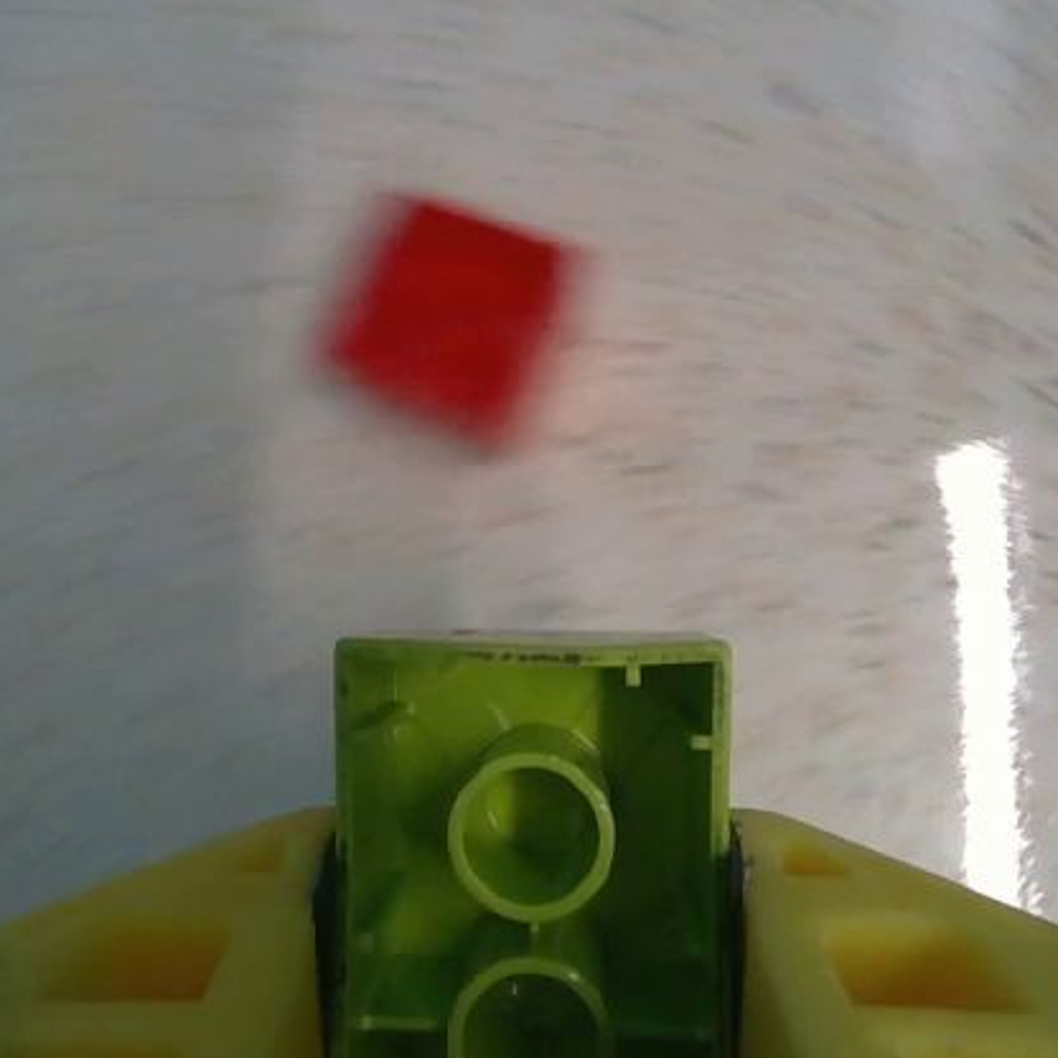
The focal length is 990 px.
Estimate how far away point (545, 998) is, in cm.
7.8
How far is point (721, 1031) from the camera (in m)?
0.077
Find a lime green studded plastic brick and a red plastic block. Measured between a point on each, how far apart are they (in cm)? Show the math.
Lime green studded plastic brick: pixel (532, 784), depth ≈ 8.1 cm
Red plastic block: pixel (448, 316), depth ≈ 15.3 cm
Offset across the image ≈ 5.3 cm
Depth offset = 15.3 - 8.1 = 7.2 cm
Straight-line distance = √(offset across the image² + depth offset²) = √(5.3² + 7.2²) = 8.9 cm
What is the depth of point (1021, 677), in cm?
15.8
